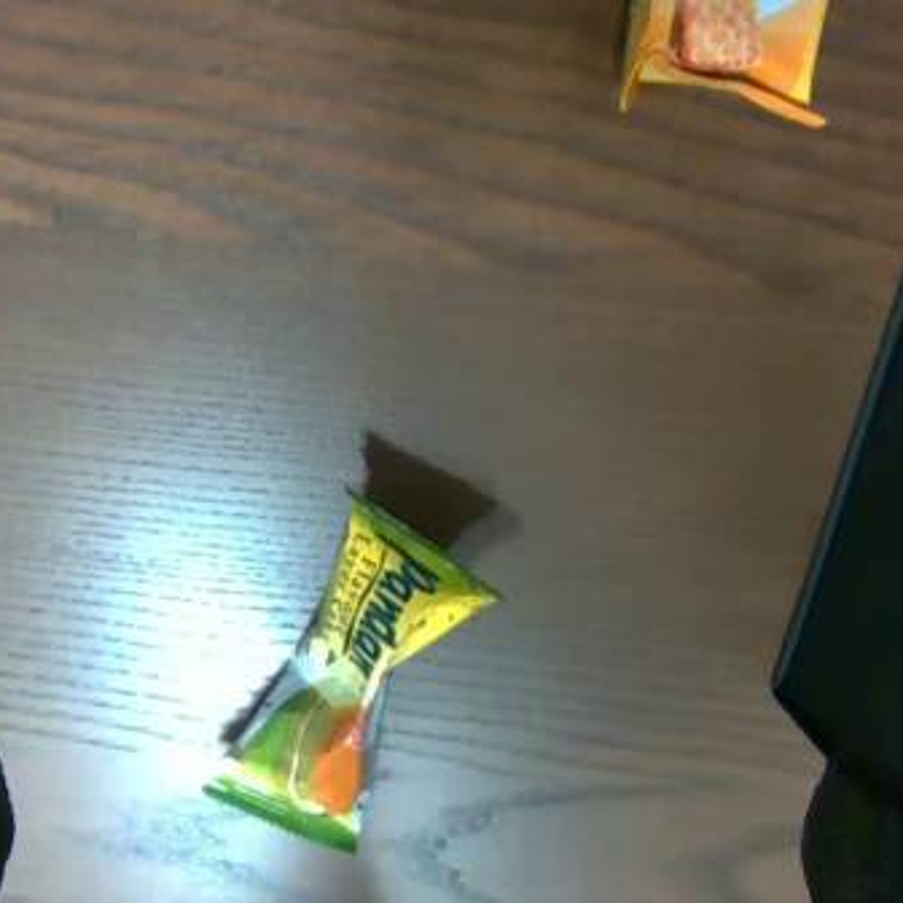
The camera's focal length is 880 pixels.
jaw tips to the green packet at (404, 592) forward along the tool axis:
15 cm
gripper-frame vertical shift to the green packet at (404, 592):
down 7 cm
